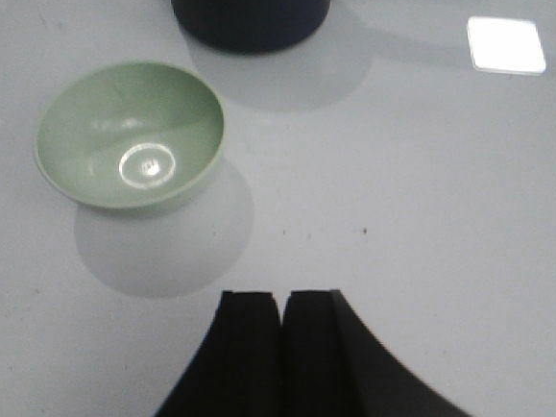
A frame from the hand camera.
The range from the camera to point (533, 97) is 17in.
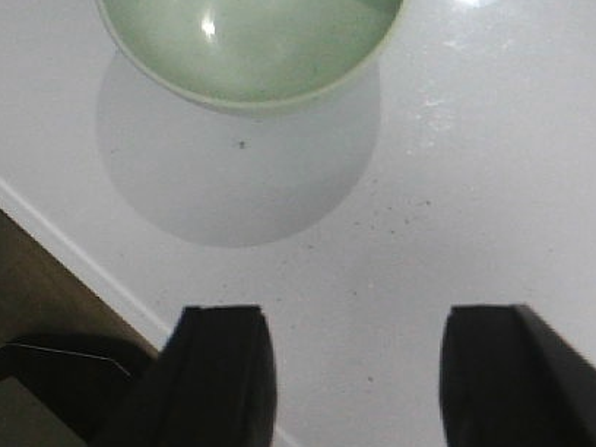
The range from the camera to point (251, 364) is 4in.
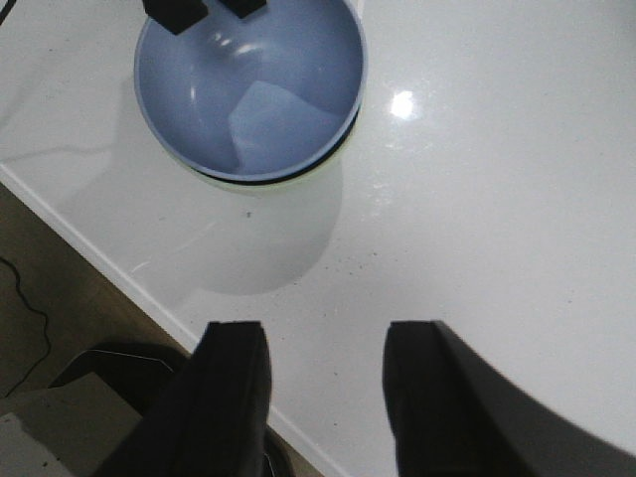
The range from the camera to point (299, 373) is 12in.
